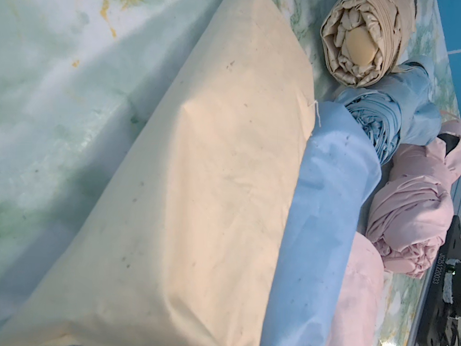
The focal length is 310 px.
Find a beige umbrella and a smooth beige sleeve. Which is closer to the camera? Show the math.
Beige umbrella: at (359, 37), depth ~ 21.0 cm
Smooth beige sleeve: at (185, 206), depth ~ 10.0 cm
Compare the depths: 10.0 < 21.0
Closer to the camera: smooth beige sleeve
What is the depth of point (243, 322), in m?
0.105
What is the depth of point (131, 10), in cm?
13.3
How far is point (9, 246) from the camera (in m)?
0.101
